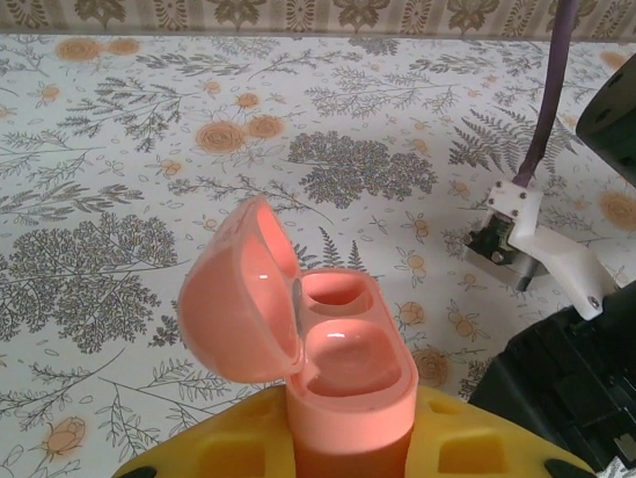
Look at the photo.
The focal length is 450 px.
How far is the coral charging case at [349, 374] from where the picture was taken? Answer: 0.076 metres, roughly.
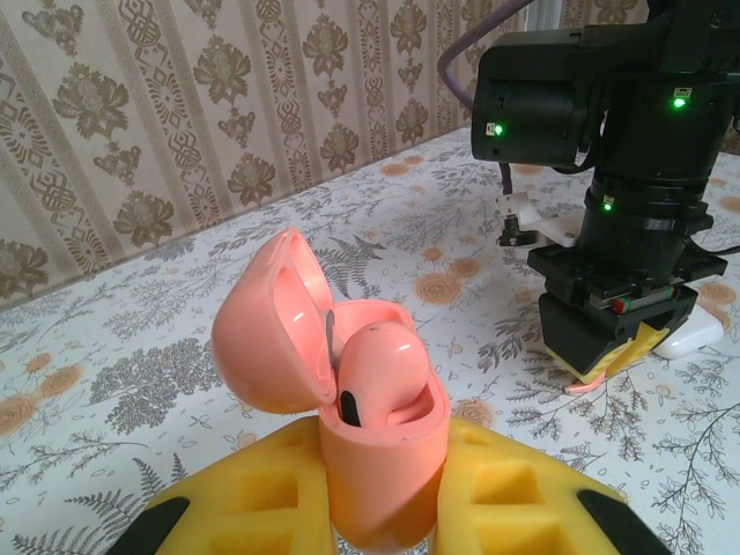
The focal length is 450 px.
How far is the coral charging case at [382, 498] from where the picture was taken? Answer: 0.067 metres, roughly.
